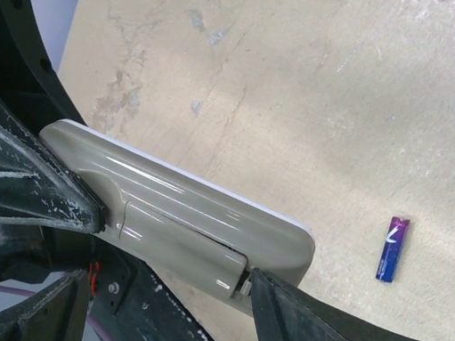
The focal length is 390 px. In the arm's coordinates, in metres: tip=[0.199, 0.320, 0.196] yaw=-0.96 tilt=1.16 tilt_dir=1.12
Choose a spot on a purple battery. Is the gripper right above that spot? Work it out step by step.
Purple battery: at (399, 223)
Where the gripper would land: (195, 269)
Error right in the picture ≈ 0.025 m
Error up in the picture ≈ 0.023 m
Picture right, in the arm's axes = (cos(yaw), sin(yaw)) = (cos(-0.96), sin(-0.96)) = (0.574, -0.819)
Picture up, in the arm's axes = (-sin(yaw), cos(yaw)) = (0.819, 0.574)
Move = error right × picture right + error up × picture up = 0.025 × (0.574, -0.819) + 0.023 × (0.819, 0.574) = (0.033, -0.007) m
Target = tip + move = (0.199, 0.320) + (0.033, -0.007) = (0.232, 0.313) m
Length of the move = √(0.033² + (-0.007)²) = 0.034 m
Lined up (within 0.02 m)? 0.034 ≥ 0.02, so no
